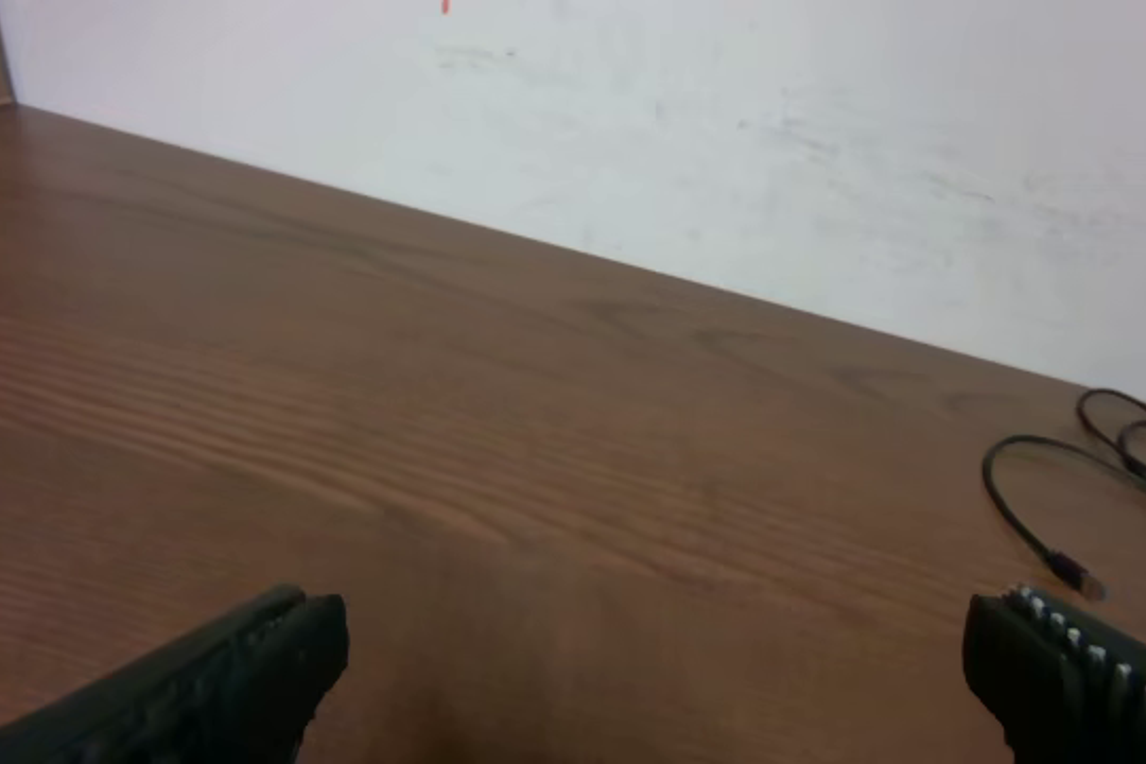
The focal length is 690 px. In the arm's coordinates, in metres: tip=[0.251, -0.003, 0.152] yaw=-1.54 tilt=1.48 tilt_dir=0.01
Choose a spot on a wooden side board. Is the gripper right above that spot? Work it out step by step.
Wooden side board: pixel (616, 474)
Spot straight below the gripper: below the image
Gap right in the image ≈ 0.018 m
Gap up in the image ≈ 0.232 m
Image right, in the arm's axes = (cos(yaw), sin(yaw)) = (cos(-1.54), sin(-1.54)) = (0.031, -1.000)
Image up, in the arm's axes = (-sin(yaw), cos(yaw)) = (1.000, 0.031)
Move = gap right × image right + gap up × image up = 0.018 × (0.031, -1.000) + 0.232 × (1.000, 0.031) = (0.233, -0.011) m
Target = tip + move = (0.251, -0.003) + (0.233, -0.011) = (0.484, -0.014) m
Length of the move = √(0.233² + (-0.011)²) = 0.233 m
Lined up (within 0.02 m)? 0.233 ≥ 0.02, so no
